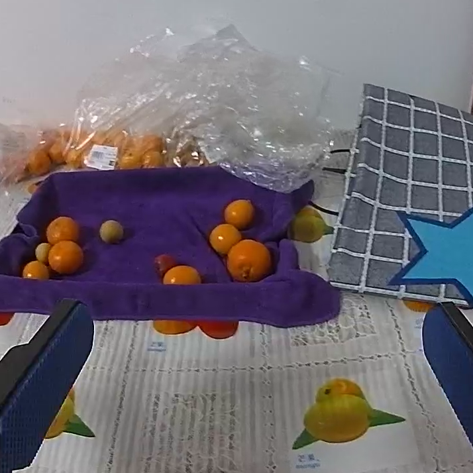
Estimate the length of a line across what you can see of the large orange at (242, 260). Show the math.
True span ≈ 4.3 cm
Edge pixels: (226, 260), (271, 260)
Span in pixels = 271 - 226 = 45 px
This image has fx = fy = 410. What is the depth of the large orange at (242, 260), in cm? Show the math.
Distance = focal length * true span / span in pixels = 410 * 4.3 / 45 = 39.2 cm
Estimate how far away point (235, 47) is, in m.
0.59
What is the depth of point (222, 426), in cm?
28.0
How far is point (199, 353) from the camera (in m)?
0.34
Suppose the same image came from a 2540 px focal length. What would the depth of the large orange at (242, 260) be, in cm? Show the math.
Distance = focal length * true span / span in pixels = 2540 * 4.3 / 45 = 242.7 cm
